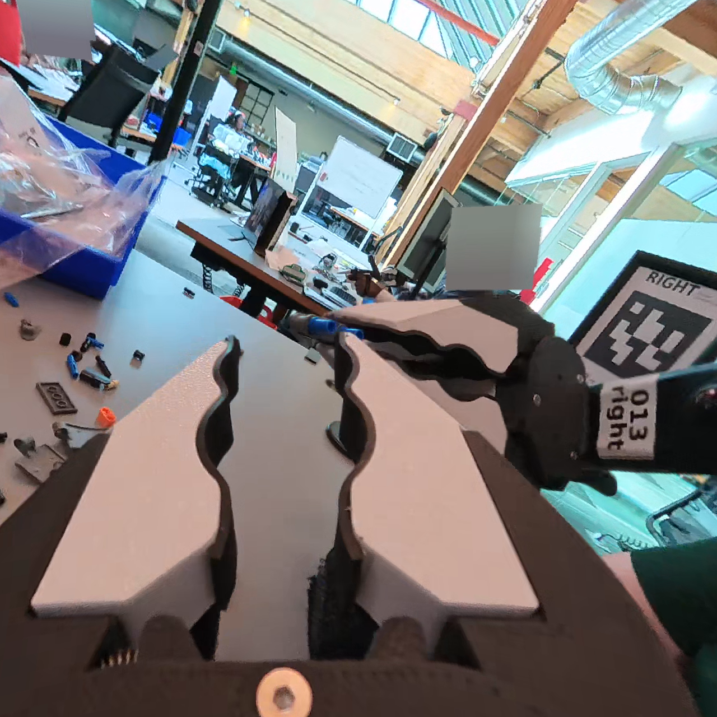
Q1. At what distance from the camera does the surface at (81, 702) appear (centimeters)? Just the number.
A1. 4.2

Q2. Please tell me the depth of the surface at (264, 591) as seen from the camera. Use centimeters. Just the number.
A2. 24.8

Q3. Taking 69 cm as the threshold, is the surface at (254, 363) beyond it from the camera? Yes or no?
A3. No.

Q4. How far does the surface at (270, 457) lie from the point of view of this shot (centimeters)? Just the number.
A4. 36.6

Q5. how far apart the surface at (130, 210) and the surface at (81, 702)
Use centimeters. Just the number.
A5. 44.1

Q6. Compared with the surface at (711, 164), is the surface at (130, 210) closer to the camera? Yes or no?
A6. Yes.

